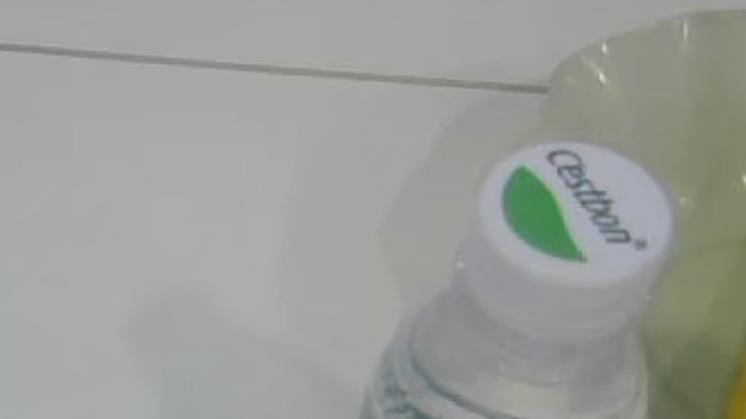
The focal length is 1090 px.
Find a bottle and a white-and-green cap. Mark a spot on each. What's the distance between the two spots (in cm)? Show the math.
Bottle: at (505, 404), depth ≈ 20.3 cm
White-and-green cap: at (562, 256), depth ≈ 17.0 cm
Difference in the image plane ≈ 2.4 cm
Depth difference = 20.3 - 17.0 = 3.3 cm
Straight-line distance = √(difference in the image plane² + depth difference²) = √(2.4² + 3.3²) = 4.1 cm
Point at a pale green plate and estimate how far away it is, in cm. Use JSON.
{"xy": [740, 105], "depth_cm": 39.6}
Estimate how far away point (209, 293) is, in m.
0.396
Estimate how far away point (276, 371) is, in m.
0.375
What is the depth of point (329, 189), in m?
0.424
